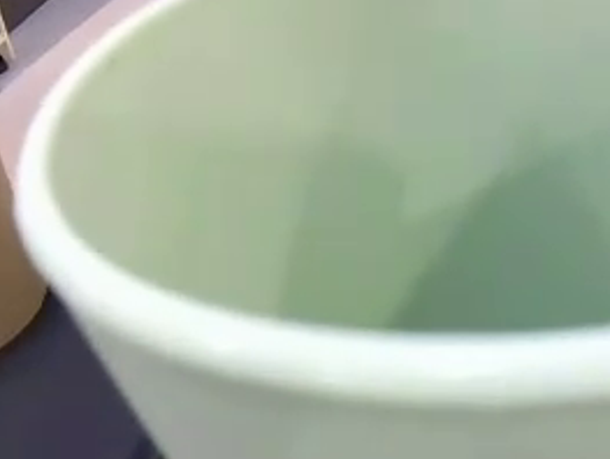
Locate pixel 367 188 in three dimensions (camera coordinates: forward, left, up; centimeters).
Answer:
(11.2, -0.8, 0.5)

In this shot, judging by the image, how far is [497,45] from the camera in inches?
4.13

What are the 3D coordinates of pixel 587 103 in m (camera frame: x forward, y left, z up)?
(0.104, -0.036, 0.017)

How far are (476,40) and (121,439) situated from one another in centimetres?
19.6

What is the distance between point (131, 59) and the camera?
8.4 centimetres

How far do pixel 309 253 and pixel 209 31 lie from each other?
3.4cm

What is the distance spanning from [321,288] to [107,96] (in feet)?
0.147

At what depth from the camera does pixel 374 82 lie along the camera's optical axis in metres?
0.106

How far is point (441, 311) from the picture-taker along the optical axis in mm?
121

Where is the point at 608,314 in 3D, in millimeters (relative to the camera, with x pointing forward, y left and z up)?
(114, -44, -12)

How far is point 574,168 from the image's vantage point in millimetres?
109

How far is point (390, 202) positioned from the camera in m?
0.114

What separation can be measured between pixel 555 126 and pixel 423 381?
6.8 cm

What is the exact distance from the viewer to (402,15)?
0.339 ft

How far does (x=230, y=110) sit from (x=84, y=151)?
0.080 feet

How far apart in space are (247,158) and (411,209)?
0.089 ft

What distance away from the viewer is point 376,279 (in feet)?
0.385

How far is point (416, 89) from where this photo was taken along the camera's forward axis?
108mm
